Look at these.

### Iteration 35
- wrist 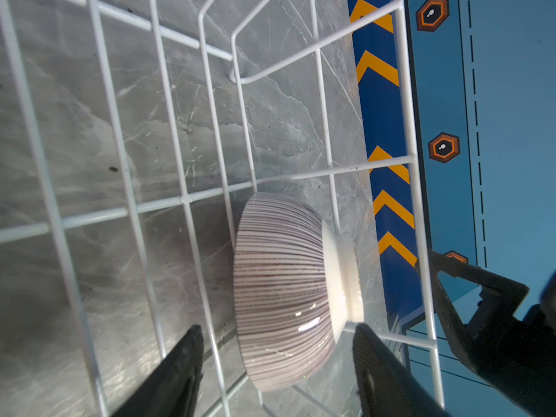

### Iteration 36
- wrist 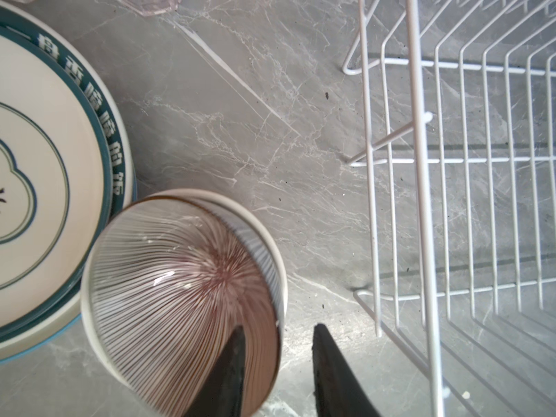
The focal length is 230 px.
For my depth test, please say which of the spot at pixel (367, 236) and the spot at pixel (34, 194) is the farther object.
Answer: the spot at pixel (367, 236)
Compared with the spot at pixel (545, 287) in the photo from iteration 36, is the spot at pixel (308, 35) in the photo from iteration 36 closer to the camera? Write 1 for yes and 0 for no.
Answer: 1
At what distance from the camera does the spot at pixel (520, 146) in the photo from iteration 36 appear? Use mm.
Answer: 249mm
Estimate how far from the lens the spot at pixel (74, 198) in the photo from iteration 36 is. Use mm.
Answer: 151mm
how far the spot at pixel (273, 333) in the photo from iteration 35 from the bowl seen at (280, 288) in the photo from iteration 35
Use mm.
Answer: 19mm
